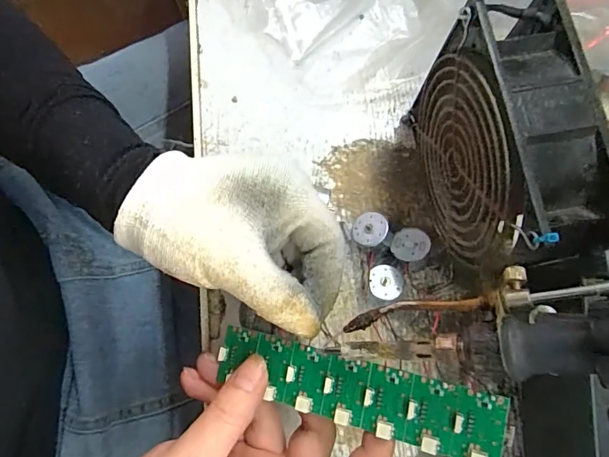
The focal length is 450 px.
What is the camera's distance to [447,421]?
0.663ft

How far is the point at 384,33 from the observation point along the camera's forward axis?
326 mm

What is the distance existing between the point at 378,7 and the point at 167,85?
0.198m

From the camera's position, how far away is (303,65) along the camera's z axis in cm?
31.8

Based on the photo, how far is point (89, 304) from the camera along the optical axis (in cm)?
37.5

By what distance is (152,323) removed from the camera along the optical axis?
1.361ft

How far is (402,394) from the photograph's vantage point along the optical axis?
210 millimetres

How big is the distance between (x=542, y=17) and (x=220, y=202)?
169 millimetres

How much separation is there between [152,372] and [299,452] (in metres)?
0.214

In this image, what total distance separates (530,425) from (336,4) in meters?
0.305

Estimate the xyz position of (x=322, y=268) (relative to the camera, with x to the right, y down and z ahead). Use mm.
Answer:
(9, 20, 225)

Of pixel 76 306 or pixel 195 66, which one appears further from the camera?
pixel 76 306

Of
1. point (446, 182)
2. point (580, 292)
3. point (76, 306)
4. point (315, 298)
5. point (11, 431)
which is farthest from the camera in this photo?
point (76, 306)

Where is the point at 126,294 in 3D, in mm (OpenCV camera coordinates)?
(-167, 62, 413)

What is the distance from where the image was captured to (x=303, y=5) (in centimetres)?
31.0

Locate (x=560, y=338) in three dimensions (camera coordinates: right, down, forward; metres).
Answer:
(0.089, 0.038, 0.159)

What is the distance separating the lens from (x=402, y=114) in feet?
1.046

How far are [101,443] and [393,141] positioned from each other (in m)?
0.333

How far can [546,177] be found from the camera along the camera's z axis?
0.197 m

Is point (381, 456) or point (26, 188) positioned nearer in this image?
point (381, 456)

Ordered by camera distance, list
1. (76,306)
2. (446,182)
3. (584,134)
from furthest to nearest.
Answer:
1. (76,306)
2. (446,182)
3. (584,134)

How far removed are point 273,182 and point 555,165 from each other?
12.4 cm
